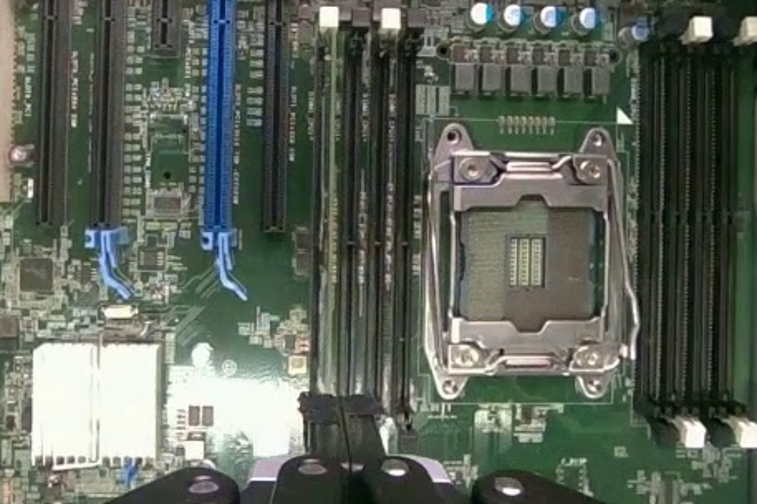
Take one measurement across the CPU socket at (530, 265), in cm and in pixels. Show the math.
Physical size ≈ 8.3 cm
Endpoints: (529, 154), (531, 374)
Apparent size = √((531 - 529)² + (374 - 154)²) = 220 px
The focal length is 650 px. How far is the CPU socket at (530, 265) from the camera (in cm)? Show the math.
Depth = focal length · physical size / apparent size = 650 · 8.3 / 220 = 24.5 cm
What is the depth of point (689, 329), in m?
0.249
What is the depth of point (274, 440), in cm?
24.3
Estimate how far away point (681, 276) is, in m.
0.247
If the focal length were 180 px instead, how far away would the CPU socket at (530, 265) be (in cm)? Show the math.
Depth = focal length · physical size / apparent size = 180 · 8.3 / 220 = 6.8 cm
